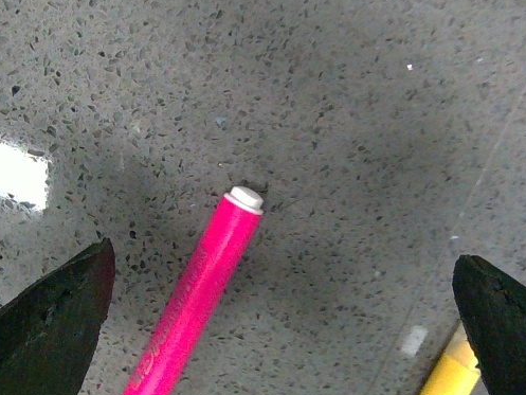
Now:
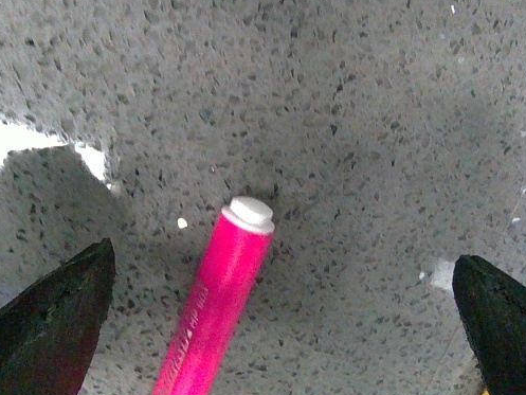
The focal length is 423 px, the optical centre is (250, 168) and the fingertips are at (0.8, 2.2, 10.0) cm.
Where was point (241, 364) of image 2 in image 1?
[224, 330]
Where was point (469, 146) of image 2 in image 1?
[418, 172]
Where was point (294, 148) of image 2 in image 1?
[283, 156]
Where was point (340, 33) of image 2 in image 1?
[325, 74]
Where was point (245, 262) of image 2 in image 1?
[237, 235]
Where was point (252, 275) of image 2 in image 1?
[241, 251]
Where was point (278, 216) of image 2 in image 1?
[266, 208]
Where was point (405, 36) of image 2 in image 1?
[373, 82]
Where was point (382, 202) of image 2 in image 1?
[348, 208]
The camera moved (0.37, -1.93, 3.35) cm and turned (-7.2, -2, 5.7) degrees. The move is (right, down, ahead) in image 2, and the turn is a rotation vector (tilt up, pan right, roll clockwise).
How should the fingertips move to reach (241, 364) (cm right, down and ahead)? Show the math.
In image 1: (224, 330)
Lens distortion: small
Without the rotation = (224, 330) rotated by (7.2, 2, -5.7) degrees = (253, 272)
Disparity in y = 272 - 364 = -92 px
Pixels from centre = 272 - 168 = 104 px
Depth = (focal length * move down - pixels from centre * move ahead) / disparity = (423 * (-1.93) - 104 * 3.35) / (-92) = (-816.39 - 348.4) / (-92) = -1164.79 / (-92) = 12.7 cm
Right of the camera = (x - centre x) * depth / focal length = (241 - 250) * 12.7 / 423 = -0.3 cm
Down from the camera = (y - centre y) * depth / focal length = (364 - 168) * 12.7 / 423 = 5.9 cm
Offset = (right, down, depth) - fingertips = (-0.3, 5.9, 12.7) - (0.8, 2.2, 10.0) = (-1.1, 3.7, 2.7) cm
Between the fingers? no
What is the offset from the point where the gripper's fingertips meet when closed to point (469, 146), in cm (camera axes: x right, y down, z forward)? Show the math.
In image 1: (418, 172)
Lens distortion: small
Without the rotation = (418, 172) rotated by (7.2, 2, -5.7) degrees = (434, 100)
Disparity in y = 100 - 146 = -46 px
Pixels from centre = 100 - 168 = -68 px
Depth = (focal length * move down - pixels from centre * move ahead) / disparity = (423 * (-1.93) - (-68) * 3.35) / (-46) = (-816.39 - (-227.8)) / (-46) = -588.59 / (-46) = 12.8 cm
Right of the camera = (x - centre x) * depth / focal length = (469 - 250) * 12.8 / 423 = 6.6 cm
Down from the camera = (y - centre y) * depth / focal length = (146 - 168) * 12.8 / 423 = -0.7 cm
Offset = (right, down, depth) - fingertips = (6.6, -0.7, 12.8) - (0.8, 2.2, 10.0) = (5.8, -2.9, 2.8) cm
Between the fingers? no
